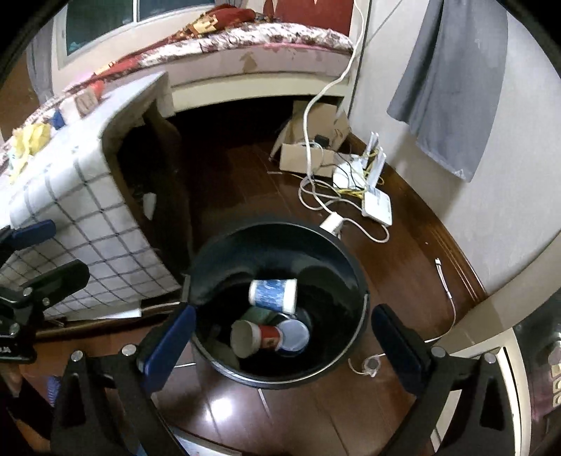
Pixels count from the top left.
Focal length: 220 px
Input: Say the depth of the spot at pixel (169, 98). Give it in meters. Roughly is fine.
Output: ~0.47 m.
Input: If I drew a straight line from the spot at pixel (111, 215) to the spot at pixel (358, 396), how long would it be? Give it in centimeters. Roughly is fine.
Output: ~54 cm.
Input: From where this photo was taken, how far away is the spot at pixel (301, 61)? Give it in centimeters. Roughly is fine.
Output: ~57 cm.
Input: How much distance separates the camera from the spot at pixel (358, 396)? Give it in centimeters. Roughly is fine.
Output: ~36 cm.
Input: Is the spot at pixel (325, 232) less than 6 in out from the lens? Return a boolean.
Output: False
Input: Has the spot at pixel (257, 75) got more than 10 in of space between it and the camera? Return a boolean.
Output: True
